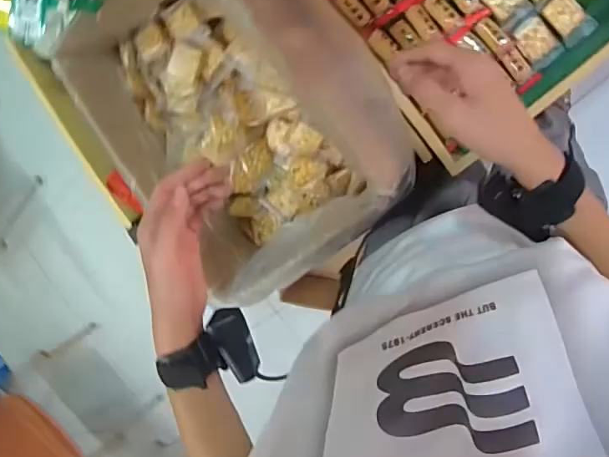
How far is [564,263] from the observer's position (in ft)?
1.128

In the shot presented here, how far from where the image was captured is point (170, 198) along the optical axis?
43.3 cm

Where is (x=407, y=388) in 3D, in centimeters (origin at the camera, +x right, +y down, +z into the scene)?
(6.4, 9.9, 30.2)

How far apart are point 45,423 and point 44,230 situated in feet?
2.535

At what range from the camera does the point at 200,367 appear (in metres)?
0.453

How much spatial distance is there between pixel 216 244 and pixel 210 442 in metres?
0.356

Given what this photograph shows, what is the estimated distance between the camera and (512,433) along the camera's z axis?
0.253 m

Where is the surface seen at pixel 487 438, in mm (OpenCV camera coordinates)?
(102, 118, 256)

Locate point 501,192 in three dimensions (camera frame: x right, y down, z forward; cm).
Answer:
(16.6, -2.7, 40.8)

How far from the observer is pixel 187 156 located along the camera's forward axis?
30.42 inches

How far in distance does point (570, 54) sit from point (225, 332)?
1.982 feet

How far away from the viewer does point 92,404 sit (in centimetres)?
212.8

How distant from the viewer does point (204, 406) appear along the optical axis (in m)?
0.459

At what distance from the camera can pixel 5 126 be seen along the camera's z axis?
5.942ft

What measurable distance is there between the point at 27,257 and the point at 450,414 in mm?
2096

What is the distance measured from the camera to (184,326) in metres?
0.442
